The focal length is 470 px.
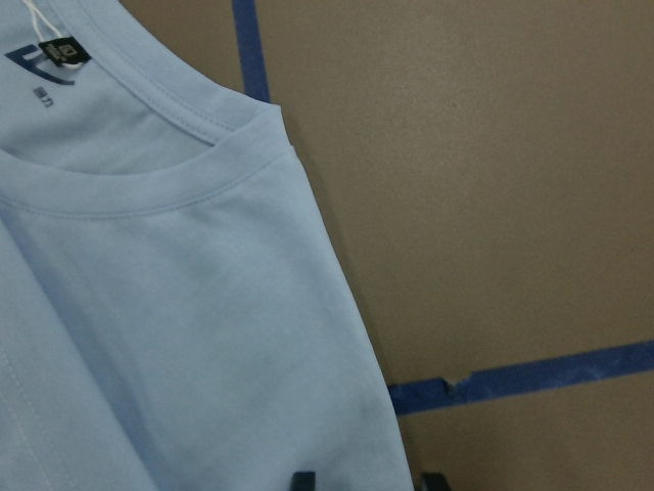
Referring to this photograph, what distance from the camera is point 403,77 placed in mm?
196

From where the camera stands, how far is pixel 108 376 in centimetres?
16.3

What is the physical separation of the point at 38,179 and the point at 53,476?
0.107m

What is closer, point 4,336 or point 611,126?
point 4,336

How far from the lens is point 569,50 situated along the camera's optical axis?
0.652 ft

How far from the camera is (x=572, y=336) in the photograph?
0.547 feet

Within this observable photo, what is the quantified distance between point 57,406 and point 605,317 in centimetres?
19.2

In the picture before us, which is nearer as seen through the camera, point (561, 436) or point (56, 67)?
point (561, 436)

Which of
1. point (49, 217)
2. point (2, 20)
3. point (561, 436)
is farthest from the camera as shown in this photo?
point (2, 20)

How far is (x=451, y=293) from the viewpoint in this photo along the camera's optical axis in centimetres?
17.1

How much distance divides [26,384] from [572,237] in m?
0.202

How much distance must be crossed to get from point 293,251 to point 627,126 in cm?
14.3

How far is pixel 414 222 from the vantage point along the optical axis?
0.179 meters

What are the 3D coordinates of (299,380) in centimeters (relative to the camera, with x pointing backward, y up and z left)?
(-16.3, -4.7, 1.0)

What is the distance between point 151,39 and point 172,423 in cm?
15.6

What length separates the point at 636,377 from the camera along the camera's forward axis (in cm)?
16.3

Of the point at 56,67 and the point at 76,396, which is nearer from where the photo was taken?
the point at 76,396

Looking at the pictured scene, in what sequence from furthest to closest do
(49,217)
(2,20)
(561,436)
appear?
(2,20), (49,217), (561,436)

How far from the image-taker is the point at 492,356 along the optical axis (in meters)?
0.165

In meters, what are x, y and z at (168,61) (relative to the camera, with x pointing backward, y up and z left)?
(-0.198, 0.076, 0.067)

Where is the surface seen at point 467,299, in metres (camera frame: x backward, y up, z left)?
(-0.171, -0.020, -0.050)

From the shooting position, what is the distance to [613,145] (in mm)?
187

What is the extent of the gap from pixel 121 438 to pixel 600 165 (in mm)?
200
